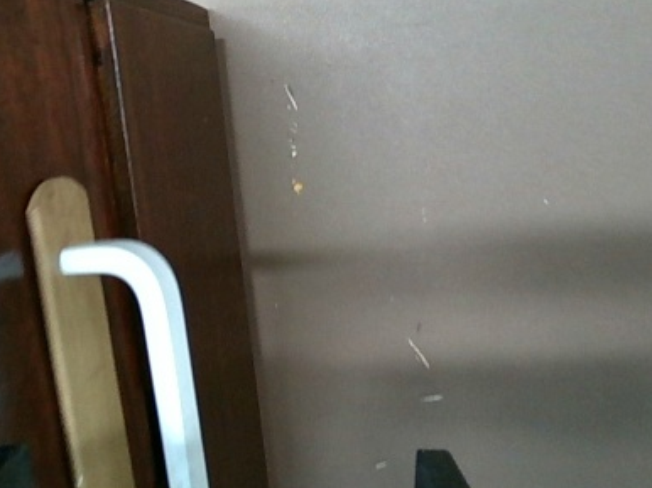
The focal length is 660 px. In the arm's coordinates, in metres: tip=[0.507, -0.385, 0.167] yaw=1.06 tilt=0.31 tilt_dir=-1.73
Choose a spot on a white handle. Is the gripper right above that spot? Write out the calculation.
White handle: at (130, 260)
Spot straight below the gripper: (346, 274)
Error right in the picture: about -0.033 m
Error up in the picture: about 0.045 m
Picture right, in the arm's axes = (cos(yaw), sin(yaw)) = (cos(1.06), sin(1.06)) = (0.489, 0.872)
Picture up, in the arm's axes = (-sin(yaw), cos(yaw)) = (-0.872, 0.489)
Move = error right * picture right + error up * picture up = -0.033 * (0.489, 0.872) + 0.045 * (-0.872, 0.489) = (-0.055, -0.007) m
New position = tip + move = (0.507, -0.385) + (-0.055, -0.007) = (0.452, -0.392) m
Distance to move = sqrt((-0.055)^2 + (-0.007)^2) = 0.055 m
Lined up (within 0.02 m)? 0.055 >= 0.02, so no
